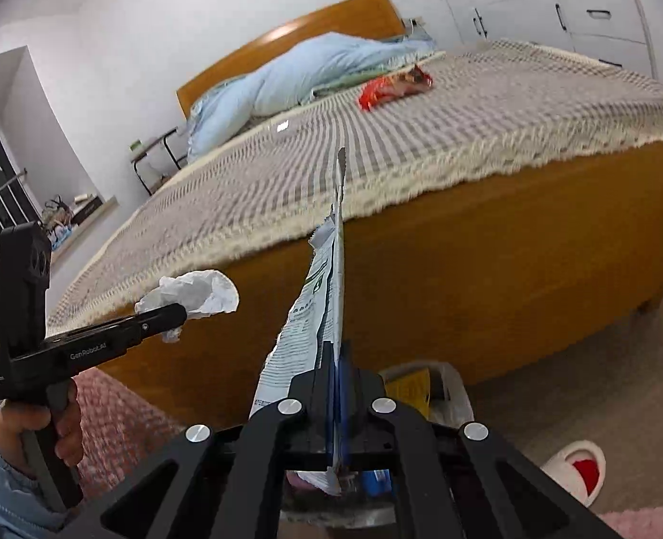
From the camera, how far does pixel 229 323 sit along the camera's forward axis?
32.0 cm

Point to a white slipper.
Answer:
(574, 475)

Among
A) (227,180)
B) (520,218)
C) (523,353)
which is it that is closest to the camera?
(520,218)

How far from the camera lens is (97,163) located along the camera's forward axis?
1584 mm

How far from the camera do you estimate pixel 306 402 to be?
8.5 centimetres

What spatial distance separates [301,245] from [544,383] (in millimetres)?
505

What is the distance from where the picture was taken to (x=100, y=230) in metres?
1.590

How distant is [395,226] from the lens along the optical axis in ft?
0.789

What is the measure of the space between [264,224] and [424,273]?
0.158 metres

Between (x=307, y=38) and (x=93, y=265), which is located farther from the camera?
(x=307, y=38)

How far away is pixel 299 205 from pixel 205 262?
0.112 metres

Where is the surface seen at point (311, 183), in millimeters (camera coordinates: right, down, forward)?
(-19, -83, 278)

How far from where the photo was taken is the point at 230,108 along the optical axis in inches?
57.15

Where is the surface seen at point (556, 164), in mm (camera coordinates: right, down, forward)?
(198, -94, 191)

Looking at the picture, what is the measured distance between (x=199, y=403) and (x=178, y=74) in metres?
2.442

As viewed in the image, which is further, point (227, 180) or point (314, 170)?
point (227, 180)

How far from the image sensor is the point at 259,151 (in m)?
0.587

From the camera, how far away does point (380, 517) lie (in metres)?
0.241
